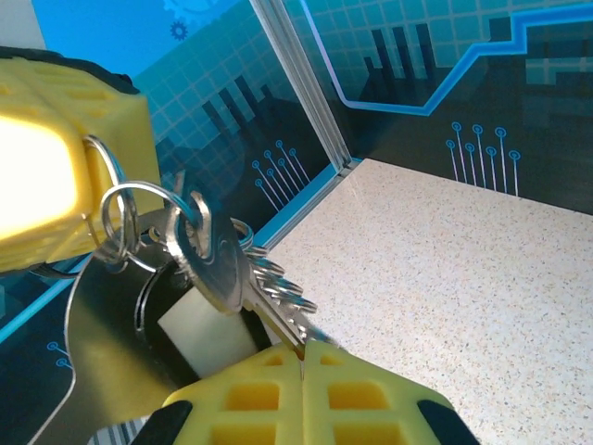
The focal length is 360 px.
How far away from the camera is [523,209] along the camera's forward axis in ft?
1.892

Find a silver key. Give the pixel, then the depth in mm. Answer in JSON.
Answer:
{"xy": [218, 270], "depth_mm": 75}

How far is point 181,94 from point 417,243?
508mm

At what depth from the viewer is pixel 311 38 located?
0.703m

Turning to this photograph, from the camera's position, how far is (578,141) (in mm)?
462

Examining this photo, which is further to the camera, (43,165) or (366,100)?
(366,100)

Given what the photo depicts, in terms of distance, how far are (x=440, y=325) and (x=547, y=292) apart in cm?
14.3

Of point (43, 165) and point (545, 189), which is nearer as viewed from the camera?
point (43, 165)

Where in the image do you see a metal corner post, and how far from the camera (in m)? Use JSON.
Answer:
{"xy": [306, 92], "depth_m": 0.802}

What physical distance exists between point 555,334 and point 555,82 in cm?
30.5

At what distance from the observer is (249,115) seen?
764 millimetres

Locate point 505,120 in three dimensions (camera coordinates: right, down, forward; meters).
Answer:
(0.300, -0.152, 0.519)

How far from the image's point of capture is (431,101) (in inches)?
23.50

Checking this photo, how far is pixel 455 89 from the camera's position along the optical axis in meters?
0.545

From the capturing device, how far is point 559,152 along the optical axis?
49.2 cm

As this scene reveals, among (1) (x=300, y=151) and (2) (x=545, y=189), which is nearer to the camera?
(2) (x=545, y=189)

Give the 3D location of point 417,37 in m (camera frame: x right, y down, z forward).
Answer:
(0.176, -0.278, 0.530)

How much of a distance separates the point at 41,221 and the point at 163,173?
2.239 feet

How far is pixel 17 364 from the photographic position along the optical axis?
0.658 m
